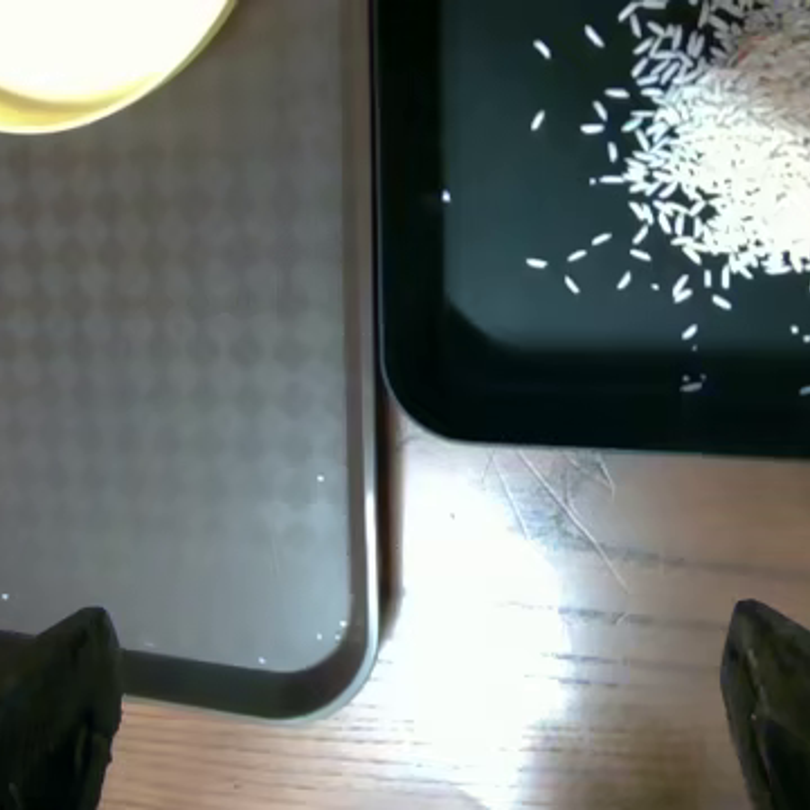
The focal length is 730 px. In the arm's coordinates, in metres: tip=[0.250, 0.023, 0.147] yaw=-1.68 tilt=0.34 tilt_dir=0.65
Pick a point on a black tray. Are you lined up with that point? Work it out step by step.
Black tray: at (536, 363)
Spot straight below the gripper: (509, 448)
Error right in the image: about 0.004 m
Error up in the image: about 0.020 m
Image right, in the arm's axes = (cos(yaw), sin(yaw)) = (cos(-1.68), sin(-1.68)) = (-0.109, -0.994)
Image up, in the arm's axes = (-sin(yaw), cos(yaw)) = (0.994, -0.109)
Move = error right * image right + error up * image up = 0.004 * (-0.109, -0.994) + 0.020 * (0.994, -0.109) = (0.019, -0.006) m
Target = tip + move = (0.250, 0.023) + (0.019, -0.006) = (0.269, 0.017) m
Length of the move = sqrt(0.019^2 + (-0.006)^2) = 0.01992 m
Lined up (within 0.02 m)? 0.01992 < 0.02, so yes
